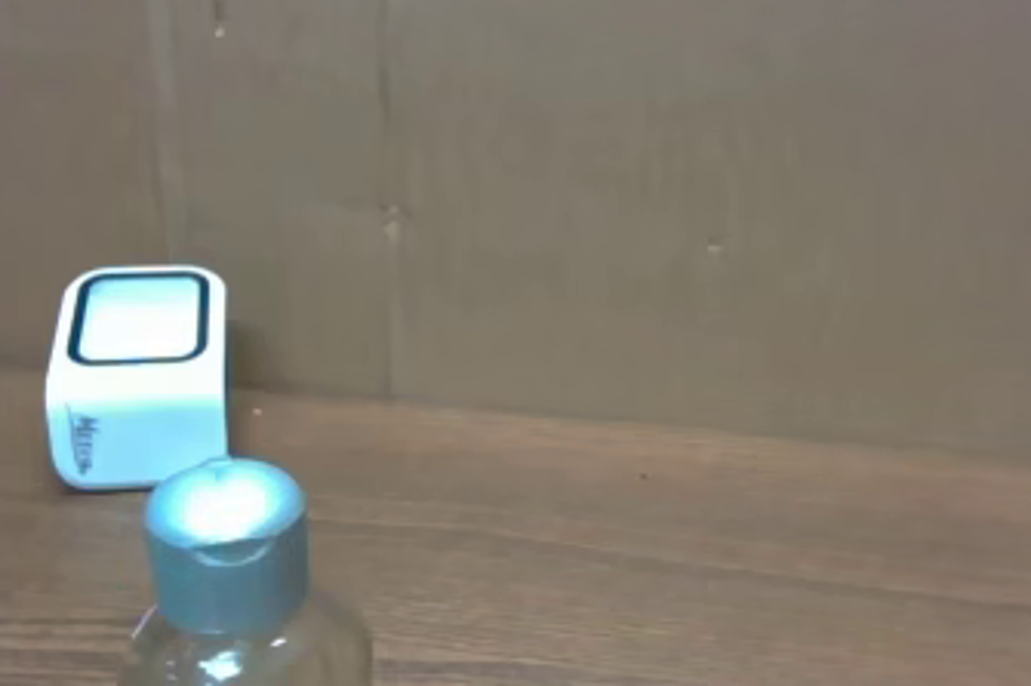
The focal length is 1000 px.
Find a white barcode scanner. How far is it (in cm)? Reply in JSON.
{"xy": [136, 346], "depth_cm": 53.2}
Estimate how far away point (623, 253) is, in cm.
59.0
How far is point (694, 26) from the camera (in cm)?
53.3
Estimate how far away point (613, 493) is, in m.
0.55
